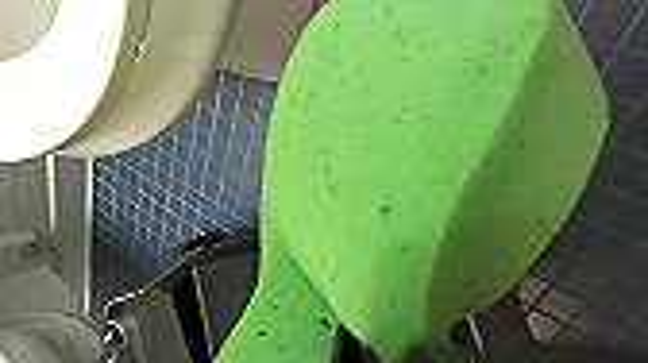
Question: What's the z-distance of the point at column 86, row 179 from the camera? In cm, please. Tell me briefly.
Answer: Estimated at 102.9 centimetres.

Question: Find the distance between the point at column 175, row 148 and the camera. In cm, please. Answer in a sentence.
Answer: The depth is 81.5 centimetres.

Question: Distance from camera to the point at column 102, row 187 minus distance to the point at column 260, row 94: what is it? In cm, please. Tell me briefly.
Answer: About 35.8 centimetres.

Question: At what distance from the camera does the point at column 615, row 249 appear? In cm, please. Answer in a sentence.
Answer: That's 46.1 centimetres.

Question: distance from camera to the point at column 55, row 272? In cm, please. Answer in a sentence.
Answer: It's about 105.3 centimetres away.

Question: Report the depth value at the point at column 217, row 98. In cm, please. Answer in a sentence.
Answer: That's 70.9 centimetres.

Question: Find the distance between the point at column 260, row 94 and the point at column 615, row 249. In cm, please. Answer in a sentence.
Answer: I get 61.6 centimetres.

